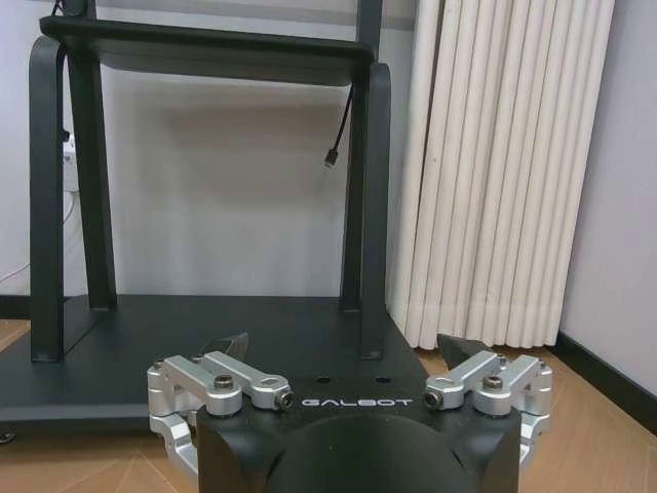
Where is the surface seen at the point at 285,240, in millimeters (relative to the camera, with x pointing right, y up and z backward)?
(-88, 21, -954)

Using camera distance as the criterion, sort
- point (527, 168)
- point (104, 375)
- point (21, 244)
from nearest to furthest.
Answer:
point (104, 375) < point (527, 168) < point (21, 244)

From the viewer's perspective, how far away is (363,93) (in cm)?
77.1

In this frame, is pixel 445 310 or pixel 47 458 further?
pixel 445 310

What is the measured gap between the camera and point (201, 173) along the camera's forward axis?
2.960 feet

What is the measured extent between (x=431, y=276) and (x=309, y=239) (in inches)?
11.66

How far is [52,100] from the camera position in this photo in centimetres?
60.2

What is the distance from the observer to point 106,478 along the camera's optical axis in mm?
529

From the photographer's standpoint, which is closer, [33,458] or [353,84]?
[33,458]

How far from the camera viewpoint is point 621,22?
0.761 meters

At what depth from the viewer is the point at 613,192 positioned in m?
0.778

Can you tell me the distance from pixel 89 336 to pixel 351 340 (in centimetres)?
47.4

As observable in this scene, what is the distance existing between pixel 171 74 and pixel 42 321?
0.502m

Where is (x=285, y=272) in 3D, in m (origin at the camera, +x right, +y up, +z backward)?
(-0.090, -0.055, -0.972)

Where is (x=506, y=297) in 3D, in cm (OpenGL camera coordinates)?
(39.8, -10.3, -86.7)

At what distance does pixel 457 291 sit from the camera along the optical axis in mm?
851

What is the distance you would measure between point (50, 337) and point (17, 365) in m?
0.062

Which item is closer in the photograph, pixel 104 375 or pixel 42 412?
pixel 42 412

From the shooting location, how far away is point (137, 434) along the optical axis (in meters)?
0.607

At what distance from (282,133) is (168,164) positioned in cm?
26.4

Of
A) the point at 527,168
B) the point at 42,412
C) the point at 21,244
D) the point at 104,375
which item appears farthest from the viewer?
the point at 21,244

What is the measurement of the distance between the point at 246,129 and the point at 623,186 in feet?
2.511

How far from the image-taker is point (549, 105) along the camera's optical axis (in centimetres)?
77.4
